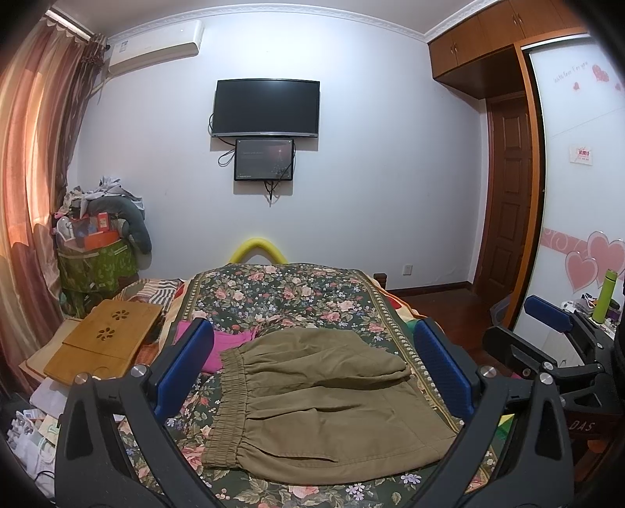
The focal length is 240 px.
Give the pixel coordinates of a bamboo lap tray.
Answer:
[105, 340]

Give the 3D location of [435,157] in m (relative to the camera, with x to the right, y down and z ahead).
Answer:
(1.060, -0.826, 1.792)

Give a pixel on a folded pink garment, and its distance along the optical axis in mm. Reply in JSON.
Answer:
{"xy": [220, 344], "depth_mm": 624}

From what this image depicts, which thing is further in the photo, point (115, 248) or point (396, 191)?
point (396, 191)

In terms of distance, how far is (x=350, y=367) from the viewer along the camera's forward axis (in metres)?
0.44

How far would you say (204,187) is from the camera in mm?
1530

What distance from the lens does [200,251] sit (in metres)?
1.64

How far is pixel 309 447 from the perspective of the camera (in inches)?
9.14

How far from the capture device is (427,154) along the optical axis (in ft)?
5.81

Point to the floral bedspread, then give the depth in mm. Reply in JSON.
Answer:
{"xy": [289, 293], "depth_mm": 905}

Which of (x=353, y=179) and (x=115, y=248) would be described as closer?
(x=115, y=248)

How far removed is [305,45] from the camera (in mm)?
1338

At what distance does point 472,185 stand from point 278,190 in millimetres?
1868

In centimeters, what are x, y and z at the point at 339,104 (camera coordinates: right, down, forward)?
(19.0, -108.9, 153.8)

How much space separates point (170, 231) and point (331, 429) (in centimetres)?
173.4

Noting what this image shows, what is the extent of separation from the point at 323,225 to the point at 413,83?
1500 millimetres

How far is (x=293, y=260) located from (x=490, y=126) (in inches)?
92.04

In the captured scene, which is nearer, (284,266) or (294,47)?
(284,266)

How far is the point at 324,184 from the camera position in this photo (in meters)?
1.69

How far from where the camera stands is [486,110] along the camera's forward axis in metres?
1.65
